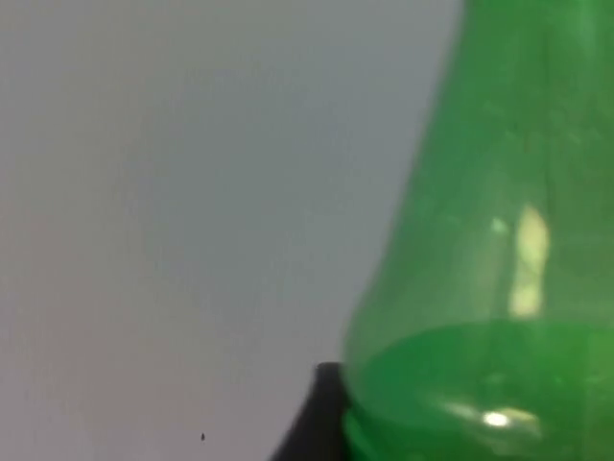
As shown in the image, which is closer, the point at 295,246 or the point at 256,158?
the point at 256,158

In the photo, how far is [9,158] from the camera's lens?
180mm

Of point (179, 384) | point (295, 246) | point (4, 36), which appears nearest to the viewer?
point (4, 36)

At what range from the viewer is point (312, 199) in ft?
0.860

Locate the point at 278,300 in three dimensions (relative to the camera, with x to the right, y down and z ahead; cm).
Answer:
(-1.4, 2.6, 25.8)

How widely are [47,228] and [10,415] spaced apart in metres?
0.061

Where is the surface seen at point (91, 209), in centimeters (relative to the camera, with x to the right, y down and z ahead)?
(-7.3, -1.0, 19.7)

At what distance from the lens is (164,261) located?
0.713ft

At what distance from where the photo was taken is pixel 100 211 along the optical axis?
19.9 cm

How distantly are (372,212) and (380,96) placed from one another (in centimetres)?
5.5

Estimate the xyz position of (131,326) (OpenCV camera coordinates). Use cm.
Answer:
(-6.4, 3.1, 21.3)

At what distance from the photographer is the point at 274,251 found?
0.827 ft

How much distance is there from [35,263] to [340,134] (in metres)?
0.139

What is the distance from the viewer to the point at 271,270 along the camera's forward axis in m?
0.252

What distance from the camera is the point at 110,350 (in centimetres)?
20.9

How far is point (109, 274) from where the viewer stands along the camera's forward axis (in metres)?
0.204

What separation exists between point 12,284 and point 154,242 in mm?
48

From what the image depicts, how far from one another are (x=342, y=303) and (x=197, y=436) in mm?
91

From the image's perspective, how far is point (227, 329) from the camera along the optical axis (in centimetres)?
24.2

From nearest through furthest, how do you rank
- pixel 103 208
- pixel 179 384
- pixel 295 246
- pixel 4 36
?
pixel 4 36
pixel 103 208
pixel 179 384
pixel 295 246

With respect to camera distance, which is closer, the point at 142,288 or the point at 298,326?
the point at 142,288

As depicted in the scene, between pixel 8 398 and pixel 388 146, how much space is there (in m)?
0.191

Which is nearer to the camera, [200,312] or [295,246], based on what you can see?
[200,312]
